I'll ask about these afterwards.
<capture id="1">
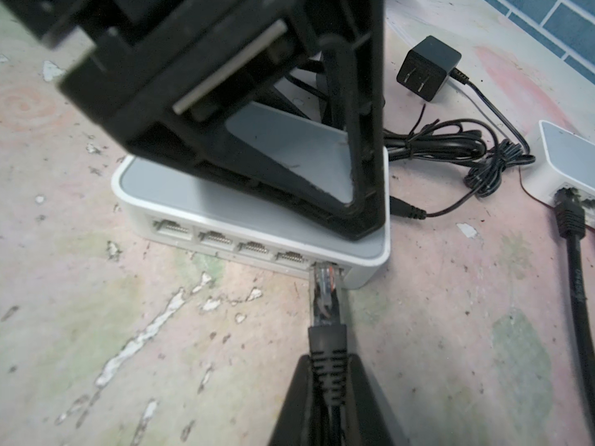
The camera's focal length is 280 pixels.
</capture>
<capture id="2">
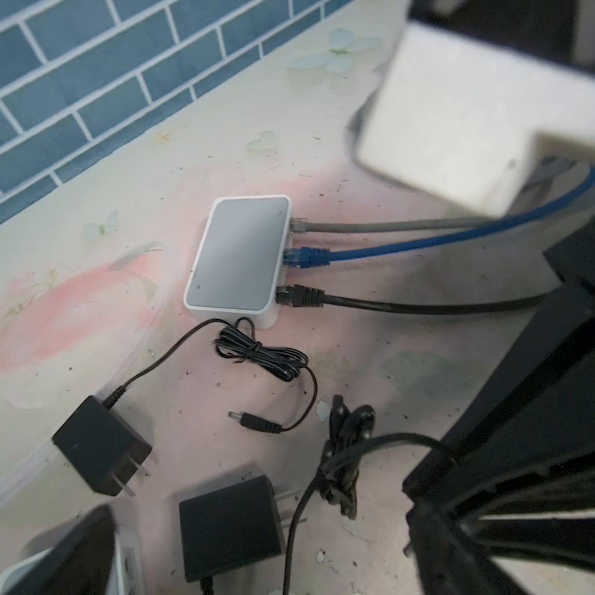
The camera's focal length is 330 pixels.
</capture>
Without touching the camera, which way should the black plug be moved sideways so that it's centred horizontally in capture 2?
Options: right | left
right
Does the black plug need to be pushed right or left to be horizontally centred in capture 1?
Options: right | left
left
